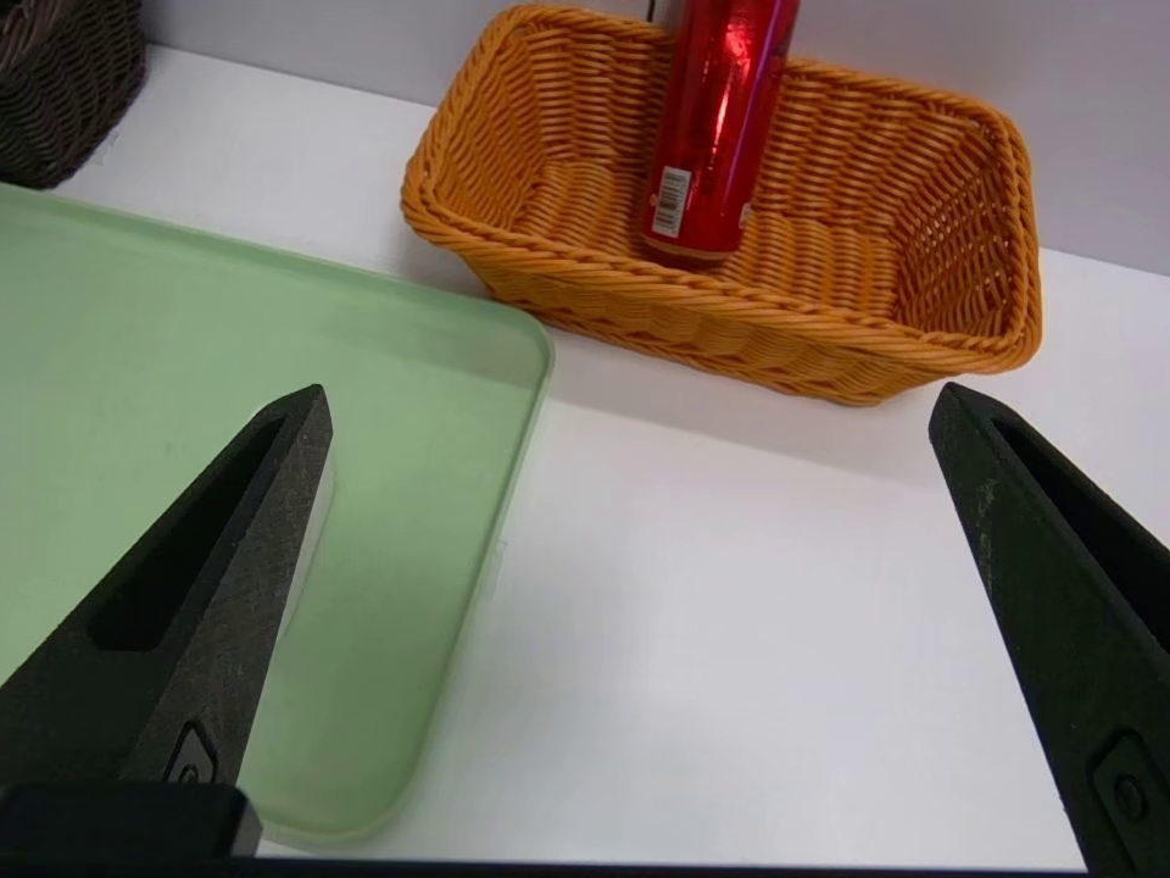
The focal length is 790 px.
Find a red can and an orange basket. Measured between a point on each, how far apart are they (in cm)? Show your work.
Red can: at (707, 184), depth ≈ 41.0 cm
Orange basket: at (902, 290), depth ≈ 45.3 cm
Difference in the image plane ≈ 12.9 cm
Depth difference = 45.3 - 41.0 = 4.3 cm
Straight-line distance = sqrt(difference in the image plane^2 + depth difference^2) = sqrt(12.9^2 + 4.3^2) = 13.6 cm
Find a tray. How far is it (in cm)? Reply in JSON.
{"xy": [35, 343], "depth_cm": 40.5}
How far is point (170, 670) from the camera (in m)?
0.069
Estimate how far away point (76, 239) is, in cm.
44.5
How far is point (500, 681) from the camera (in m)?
0.334
